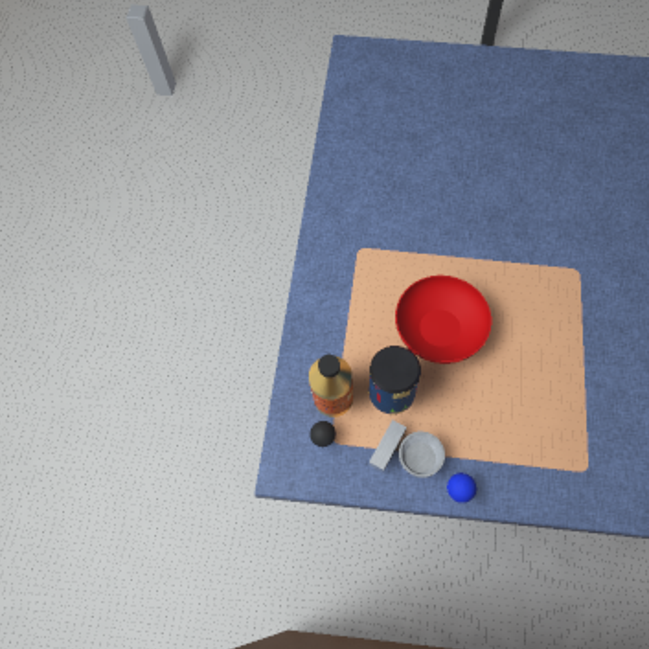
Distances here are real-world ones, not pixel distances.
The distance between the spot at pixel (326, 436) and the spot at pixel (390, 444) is 10 cm.
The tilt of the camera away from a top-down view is 25 degrees.
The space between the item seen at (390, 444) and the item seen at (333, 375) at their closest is 7 cm.
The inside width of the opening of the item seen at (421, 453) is 6 cm.
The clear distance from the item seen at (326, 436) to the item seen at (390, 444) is 6 cm.
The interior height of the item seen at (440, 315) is 4 cm.
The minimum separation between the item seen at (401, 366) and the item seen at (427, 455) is 4 cm.
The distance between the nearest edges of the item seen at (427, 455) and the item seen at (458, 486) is 2 cm.
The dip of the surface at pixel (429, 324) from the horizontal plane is 2 degrees.
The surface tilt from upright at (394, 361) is 90 degrees.
